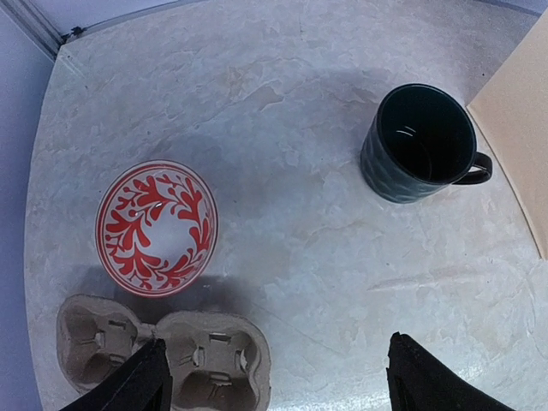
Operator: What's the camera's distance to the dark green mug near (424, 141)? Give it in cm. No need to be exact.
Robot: Approximately 27 cm.
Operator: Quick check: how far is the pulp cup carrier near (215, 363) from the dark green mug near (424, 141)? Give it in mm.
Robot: It's about 299 mm.
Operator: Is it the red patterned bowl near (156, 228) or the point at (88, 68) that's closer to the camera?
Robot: The red patterned bowl near (156, 228) is in front.
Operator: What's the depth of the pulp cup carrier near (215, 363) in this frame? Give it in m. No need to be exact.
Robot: Around 0.26 m.
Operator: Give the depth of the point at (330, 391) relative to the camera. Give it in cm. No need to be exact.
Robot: Estimated at 25 cm.
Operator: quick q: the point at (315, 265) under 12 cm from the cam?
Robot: No.
